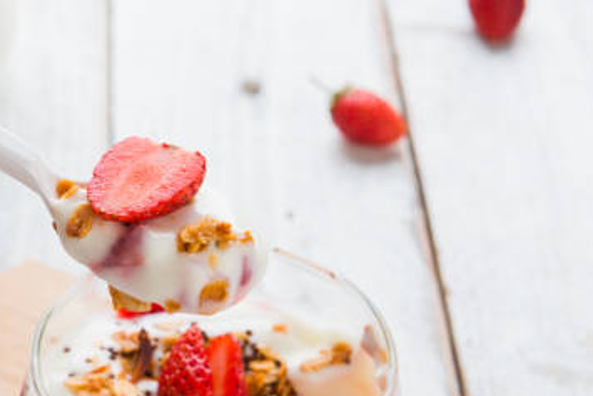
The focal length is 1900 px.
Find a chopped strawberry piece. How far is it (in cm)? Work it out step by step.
Position in the image: (144, 179)
Opposite edges: (87, 192), (204, 166)
Size in pixels = sqrt((204 - 87)^2 + (192 - 166)^2) = 120 px
Physical size: about 2.6 cm
Distance from the camera = focal length * physical size / size in pixels = 1900 * 2.6 / 120 = 41.2 cm
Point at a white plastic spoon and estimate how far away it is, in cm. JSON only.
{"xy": [72, 214], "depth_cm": 41.1}
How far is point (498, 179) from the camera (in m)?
0.62
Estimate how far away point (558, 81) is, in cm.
66.0
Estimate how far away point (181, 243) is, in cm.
40.2
